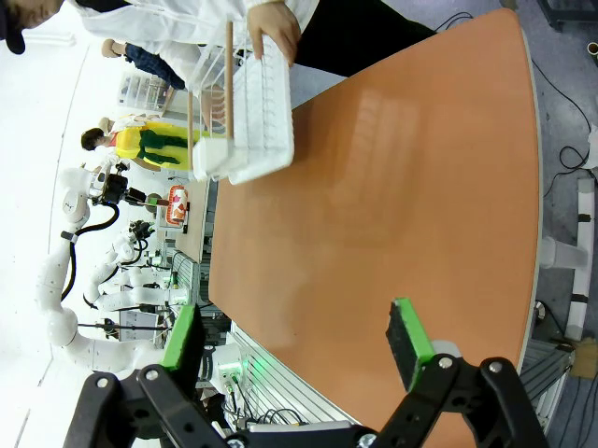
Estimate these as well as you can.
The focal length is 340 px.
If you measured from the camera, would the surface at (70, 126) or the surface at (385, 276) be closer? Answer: The surface at (385, 276)
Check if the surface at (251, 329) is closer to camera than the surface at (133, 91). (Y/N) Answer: Y
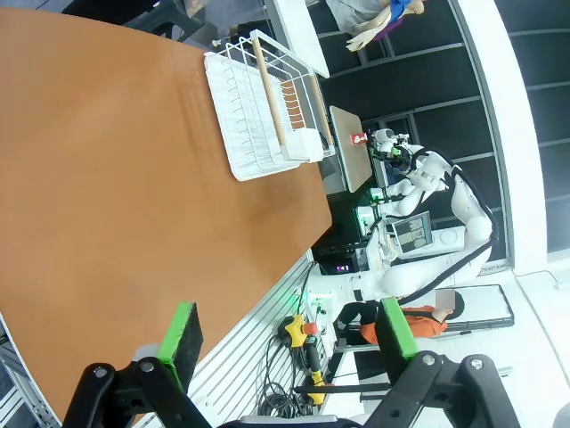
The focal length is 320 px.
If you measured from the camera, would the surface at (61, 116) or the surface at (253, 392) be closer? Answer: The surface at (61, 116)
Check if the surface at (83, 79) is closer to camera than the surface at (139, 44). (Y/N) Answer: Y
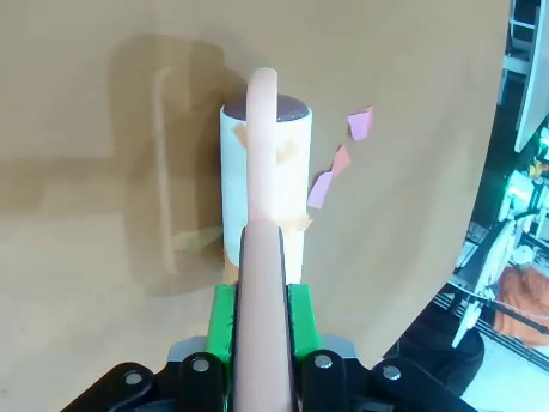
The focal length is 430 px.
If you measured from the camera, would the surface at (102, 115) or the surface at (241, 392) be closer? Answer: The surface at (241, 392)
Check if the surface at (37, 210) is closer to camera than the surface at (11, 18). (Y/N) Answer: N
